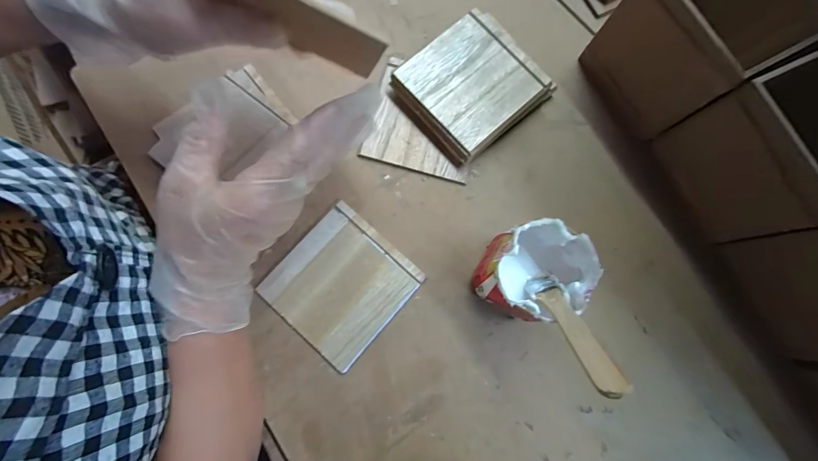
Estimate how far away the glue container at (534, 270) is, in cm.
28.3
